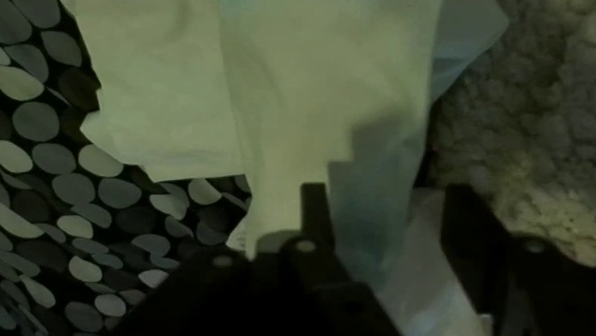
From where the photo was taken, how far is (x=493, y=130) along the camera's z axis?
0.691ft

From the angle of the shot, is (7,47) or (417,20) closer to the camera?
(417,20)

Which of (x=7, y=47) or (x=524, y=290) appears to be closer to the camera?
(x=524, y=290)

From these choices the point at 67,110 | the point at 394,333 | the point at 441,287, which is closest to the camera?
the point at 394,333

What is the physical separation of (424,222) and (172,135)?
17.7cm

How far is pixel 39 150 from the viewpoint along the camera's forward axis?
419 millimetres

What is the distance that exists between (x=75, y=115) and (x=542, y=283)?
13.64 inches

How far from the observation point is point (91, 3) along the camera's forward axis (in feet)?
0.967

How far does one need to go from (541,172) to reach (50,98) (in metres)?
0.316

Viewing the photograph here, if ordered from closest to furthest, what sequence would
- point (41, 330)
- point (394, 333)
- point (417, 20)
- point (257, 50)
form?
point (394, 333)
point (417, 20)
point (257, 50)
point (41, 330)

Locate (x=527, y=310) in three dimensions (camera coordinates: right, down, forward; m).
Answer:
(0.041, 0.025, 0.100)

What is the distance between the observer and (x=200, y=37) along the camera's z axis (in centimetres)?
29.7

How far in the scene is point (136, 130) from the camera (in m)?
0.348

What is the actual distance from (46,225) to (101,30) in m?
0.250

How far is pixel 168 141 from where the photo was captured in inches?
13.70

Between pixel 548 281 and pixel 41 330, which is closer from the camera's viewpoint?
pixel 548 281

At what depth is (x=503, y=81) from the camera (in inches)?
7.87

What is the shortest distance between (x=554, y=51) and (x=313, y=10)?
83 mm

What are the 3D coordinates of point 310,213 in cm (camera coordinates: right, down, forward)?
(0.3, 1.2, 14.7)

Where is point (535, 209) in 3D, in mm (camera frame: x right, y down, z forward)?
(87, 15, 207)

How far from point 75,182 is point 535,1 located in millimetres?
364

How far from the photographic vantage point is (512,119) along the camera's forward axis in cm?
20.3

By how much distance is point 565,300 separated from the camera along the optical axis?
0.100 m
